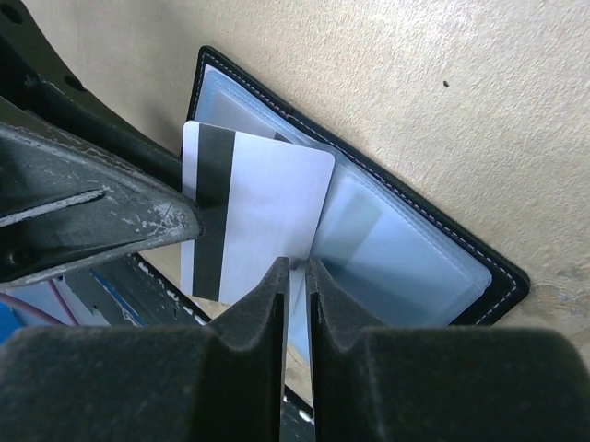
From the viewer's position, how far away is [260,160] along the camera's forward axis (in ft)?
0.46

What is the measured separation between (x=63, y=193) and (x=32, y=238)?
0.087 ft

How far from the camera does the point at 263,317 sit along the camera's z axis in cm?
8.5

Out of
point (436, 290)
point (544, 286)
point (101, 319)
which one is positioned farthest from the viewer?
point (101, 319)

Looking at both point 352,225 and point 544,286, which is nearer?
point 544,286

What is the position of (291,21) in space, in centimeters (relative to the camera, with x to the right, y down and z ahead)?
(-0.3, -7.6, 13.3)

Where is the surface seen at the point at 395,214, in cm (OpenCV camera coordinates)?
(3.3, -0.4, 12.7)

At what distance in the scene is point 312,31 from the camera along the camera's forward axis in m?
0.13

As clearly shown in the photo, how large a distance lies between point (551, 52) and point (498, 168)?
31mm

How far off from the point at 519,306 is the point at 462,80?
2.81 inches

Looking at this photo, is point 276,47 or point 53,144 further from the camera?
point 276,47

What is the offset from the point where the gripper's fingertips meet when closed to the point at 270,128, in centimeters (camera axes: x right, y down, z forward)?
(-1.2, -5.6, 0.1)

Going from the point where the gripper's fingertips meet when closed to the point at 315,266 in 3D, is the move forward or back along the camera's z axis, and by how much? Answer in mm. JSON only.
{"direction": "back", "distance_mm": 20}

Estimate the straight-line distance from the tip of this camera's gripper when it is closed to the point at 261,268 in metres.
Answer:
0.02

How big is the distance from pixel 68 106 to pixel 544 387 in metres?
0.16

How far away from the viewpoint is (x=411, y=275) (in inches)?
5.14

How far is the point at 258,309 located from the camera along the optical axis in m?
0.09

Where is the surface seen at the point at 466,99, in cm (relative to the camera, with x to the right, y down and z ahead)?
(4.8, -3.7, 10.4)

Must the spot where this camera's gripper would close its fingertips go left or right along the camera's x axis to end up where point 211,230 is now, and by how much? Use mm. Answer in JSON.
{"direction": "left", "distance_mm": 38}

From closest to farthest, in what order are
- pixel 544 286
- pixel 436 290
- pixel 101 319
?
pixel 544 286, pixel 436 290, pixel 101 319

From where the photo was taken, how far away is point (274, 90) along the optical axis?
148 mm

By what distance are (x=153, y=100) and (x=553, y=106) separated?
191mm

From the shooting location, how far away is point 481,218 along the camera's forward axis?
112 mm

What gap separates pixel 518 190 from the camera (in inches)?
4.06

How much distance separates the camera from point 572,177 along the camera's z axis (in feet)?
0.31

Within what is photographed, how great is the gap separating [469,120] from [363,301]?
7.9 centimetres
